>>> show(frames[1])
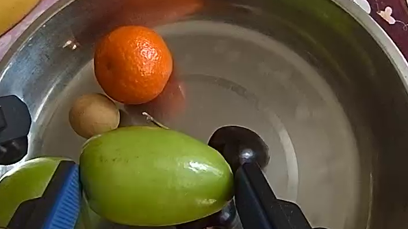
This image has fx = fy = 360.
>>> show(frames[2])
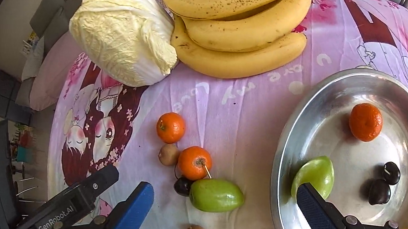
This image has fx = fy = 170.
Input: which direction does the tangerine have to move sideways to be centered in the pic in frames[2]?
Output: Left.
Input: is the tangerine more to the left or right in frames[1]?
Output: Left.
